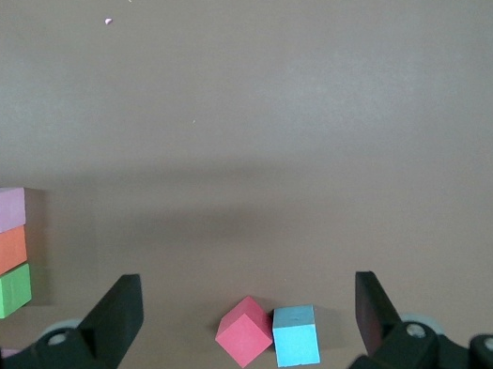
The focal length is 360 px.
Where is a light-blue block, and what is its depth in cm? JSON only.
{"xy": [296, 335], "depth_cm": 51.8}
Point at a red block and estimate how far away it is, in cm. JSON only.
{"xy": [244, 331], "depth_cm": 51.7}
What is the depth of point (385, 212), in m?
0.56
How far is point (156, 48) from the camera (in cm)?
55.3
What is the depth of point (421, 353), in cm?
9.5
